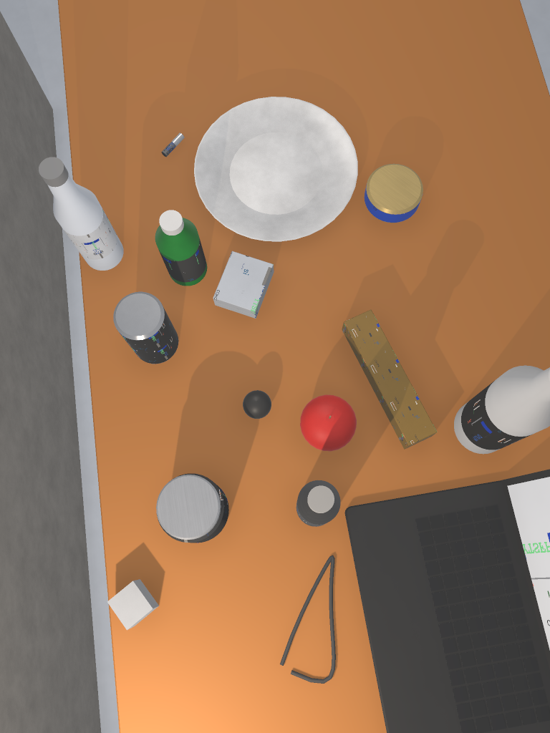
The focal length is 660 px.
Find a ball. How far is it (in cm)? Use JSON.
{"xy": [257, 404], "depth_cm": 89.0}
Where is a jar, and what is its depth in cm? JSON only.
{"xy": [192, 508], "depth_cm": 79.8}
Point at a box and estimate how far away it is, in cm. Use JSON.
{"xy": [388, 379], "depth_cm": 89.9}
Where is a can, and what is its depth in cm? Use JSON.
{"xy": [146, 327], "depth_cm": 83.5}
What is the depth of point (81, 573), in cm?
163.9
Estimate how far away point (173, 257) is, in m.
0.882
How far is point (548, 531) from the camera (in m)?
0.813
